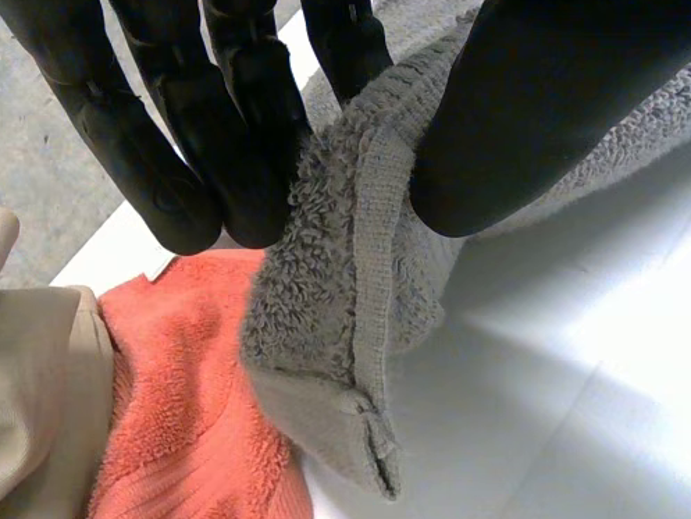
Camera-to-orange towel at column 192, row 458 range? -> Its depth is about 8.1 inches.
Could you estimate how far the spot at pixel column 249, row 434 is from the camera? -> 7.8 inches from the camera.
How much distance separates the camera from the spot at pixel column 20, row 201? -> Maybe 21.2 inches.
